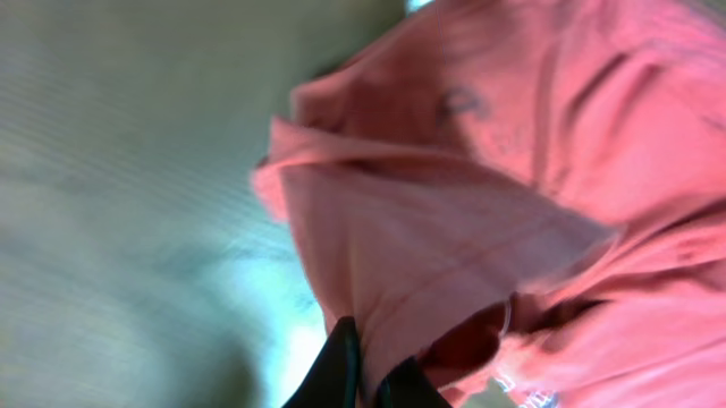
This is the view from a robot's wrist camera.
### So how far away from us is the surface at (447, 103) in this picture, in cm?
25.5 cm

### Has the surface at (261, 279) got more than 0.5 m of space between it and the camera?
no

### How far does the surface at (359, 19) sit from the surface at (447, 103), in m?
0.082 m

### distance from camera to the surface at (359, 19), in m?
0.248 m

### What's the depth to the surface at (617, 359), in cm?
28.3 cm

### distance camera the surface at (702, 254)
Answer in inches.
11.0 in

